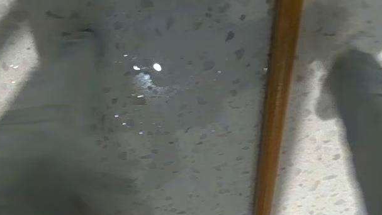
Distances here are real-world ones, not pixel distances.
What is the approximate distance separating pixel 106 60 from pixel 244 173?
7.8 centimetres

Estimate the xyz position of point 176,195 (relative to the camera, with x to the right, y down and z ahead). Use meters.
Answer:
(-0.007, 0.037, 0.176)

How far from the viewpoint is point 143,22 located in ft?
0.39

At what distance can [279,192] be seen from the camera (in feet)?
0.60

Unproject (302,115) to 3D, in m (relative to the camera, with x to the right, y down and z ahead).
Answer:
(0.041, 0.003, 0.154)

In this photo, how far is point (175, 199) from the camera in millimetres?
177

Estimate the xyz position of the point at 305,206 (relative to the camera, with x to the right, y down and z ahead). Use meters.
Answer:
(0.053, 0.045, 0.192)

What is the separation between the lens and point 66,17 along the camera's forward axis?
11.5 cm

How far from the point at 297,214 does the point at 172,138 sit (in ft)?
0.26

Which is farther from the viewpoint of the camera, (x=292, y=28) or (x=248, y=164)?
(x=248, y=164)

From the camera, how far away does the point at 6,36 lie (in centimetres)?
11.7

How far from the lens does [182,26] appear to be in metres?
0.12

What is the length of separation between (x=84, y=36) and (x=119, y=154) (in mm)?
53

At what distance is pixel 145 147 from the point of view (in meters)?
0.15

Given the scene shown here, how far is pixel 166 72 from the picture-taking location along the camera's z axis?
0.13 metres

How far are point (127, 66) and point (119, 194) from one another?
0.212 feet

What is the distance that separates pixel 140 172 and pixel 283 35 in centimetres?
7.7

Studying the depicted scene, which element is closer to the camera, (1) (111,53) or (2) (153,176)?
(1) (111,53)

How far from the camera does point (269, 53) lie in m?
0.13

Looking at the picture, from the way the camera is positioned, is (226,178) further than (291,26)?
Yes

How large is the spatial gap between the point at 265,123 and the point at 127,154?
53 mm
